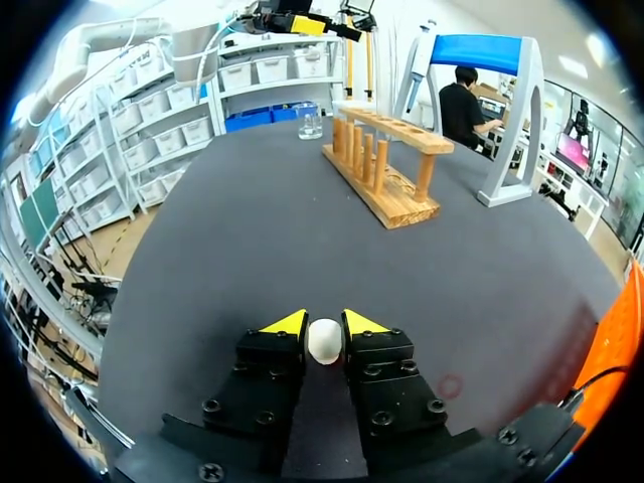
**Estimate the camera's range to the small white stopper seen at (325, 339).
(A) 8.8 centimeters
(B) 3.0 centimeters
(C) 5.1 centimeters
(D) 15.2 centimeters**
(A)

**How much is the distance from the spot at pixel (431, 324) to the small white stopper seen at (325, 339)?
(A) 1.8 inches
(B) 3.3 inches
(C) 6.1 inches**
(B)

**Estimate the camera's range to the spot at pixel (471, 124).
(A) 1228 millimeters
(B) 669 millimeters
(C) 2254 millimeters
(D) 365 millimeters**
(A)

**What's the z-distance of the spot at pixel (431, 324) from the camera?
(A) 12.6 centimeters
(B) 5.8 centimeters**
(A)

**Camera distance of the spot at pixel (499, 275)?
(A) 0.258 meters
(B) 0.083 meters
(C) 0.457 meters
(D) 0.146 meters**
(D)

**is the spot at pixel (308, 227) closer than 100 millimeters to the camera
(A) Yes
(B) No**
(B)

